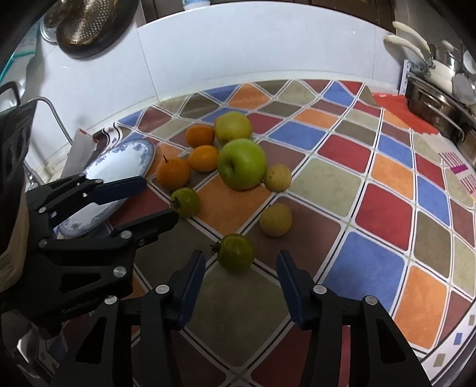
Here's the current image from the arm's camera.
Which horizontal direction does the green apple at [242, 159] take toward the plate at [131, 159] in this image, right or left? left
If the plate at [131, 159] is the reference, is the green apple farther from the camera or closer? closer
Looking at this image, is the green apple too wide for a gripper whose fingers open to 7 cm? Nope
